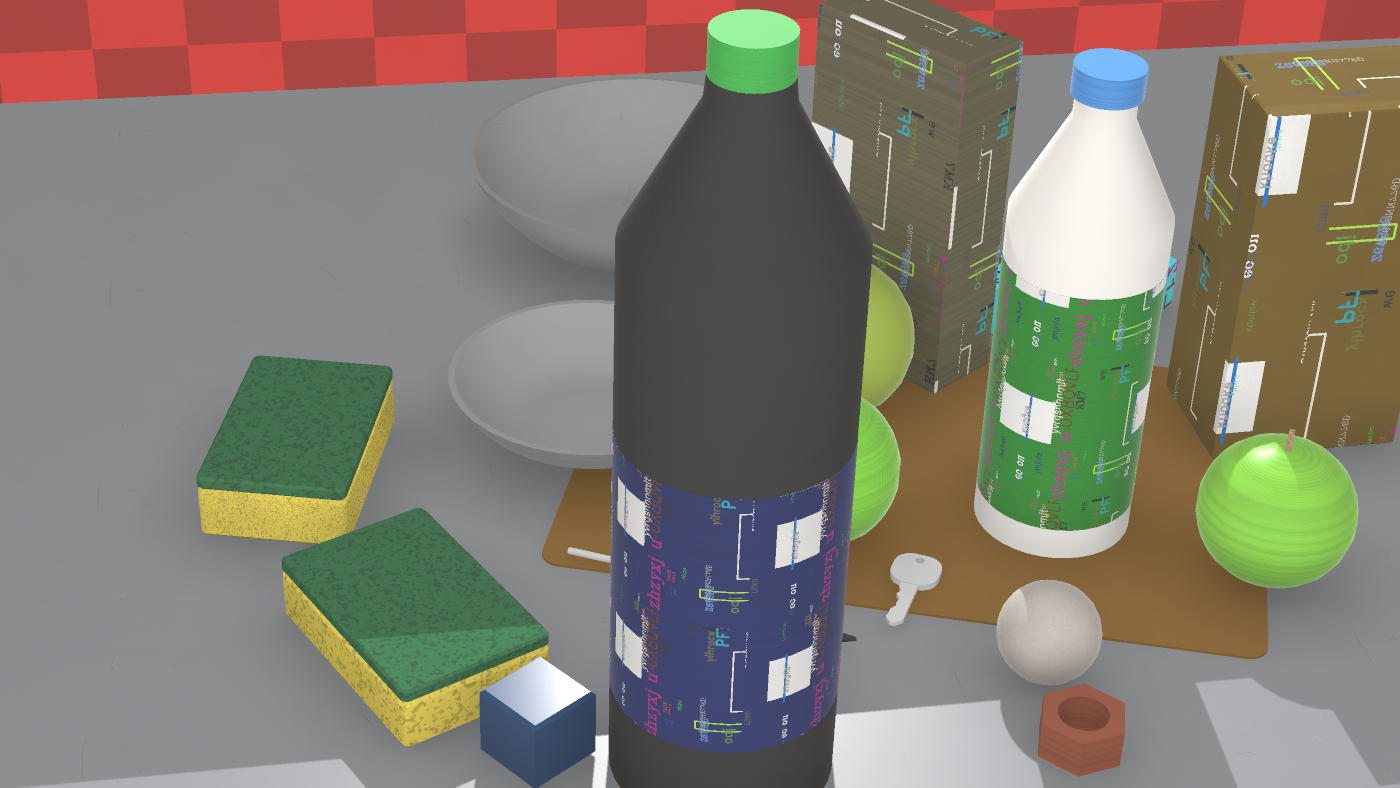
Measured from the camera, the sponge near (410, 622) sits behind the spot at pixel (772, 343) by 6.7 inches.
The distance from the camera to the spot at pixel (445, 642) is 38.2 inches.
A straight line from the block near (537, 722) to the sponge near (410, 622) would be 3.2 inches long.
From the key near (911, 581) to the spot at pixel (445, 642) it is 8.3 inches.
